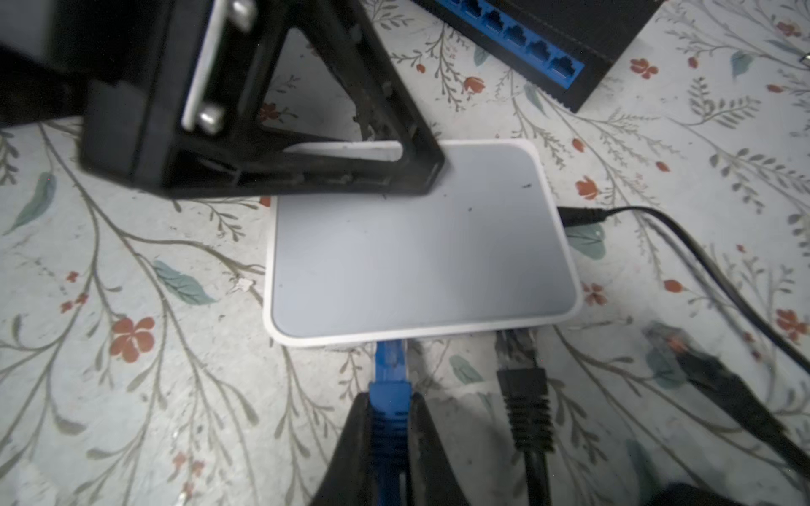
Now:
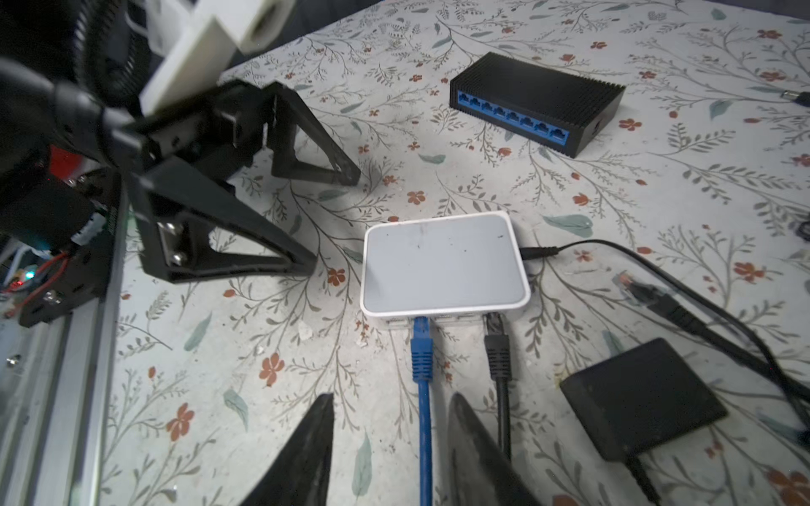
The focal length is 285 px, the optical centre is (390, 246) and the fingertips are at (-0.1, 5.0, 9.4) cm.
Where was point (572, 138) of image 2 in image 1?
[585, 77]
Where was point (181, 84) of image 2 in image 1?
out of view
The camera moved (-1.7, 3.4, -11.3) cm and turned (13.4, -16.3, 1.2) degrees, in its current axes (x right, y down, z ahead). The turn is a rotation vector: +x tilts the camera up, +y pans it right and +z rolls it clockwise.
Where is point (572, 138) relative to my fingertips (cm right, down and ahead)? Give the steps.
Match in image 1: (585, 77)
Lens distortion: small
Corrected for the turn = (585, 77) rotated by (-13.4, 16.3, -1.2) degrees = (695, 121)
Parallax in x = 695 - 572 = 123 px
Pixels from centre = 695 - 390 = 305 px
Depth = (focal length * move right - pixels from centre * move ahead) / parallax = (285 * (-1.7) - 305 * (-11.3)) / 123 = (-484.5 - (-3446.5)) / 123 = 2962 / 123 = 24.1 cm
Right of the camera ≈ 15.4 cm
Down from the camera ≈ -8.6 cm
Offset = (right, down, depth) - fingertips = (15.4, -8.6, 24.1) - (-0.1, 5.0, 9.4) = (15.5, -13.6, 14.7) cm
Between the fingers? no
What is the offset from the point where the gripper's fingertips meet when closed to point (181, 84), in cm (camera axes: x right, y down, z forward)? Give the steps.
Match in image 1: out of view, so can't triangulate
Depth by eye ≈ 14.3 cm
Right of the camera ≈ -10.5 cm
Down from the camera ≈ -7.6 cm
Offset = (right, down, depth) - fingertips = (-10.5, -7.6, 14.3) - (-0.1, 5.0, 9.4) = (-10.4, -12.6, 4.9) cm
Between the fingers? no
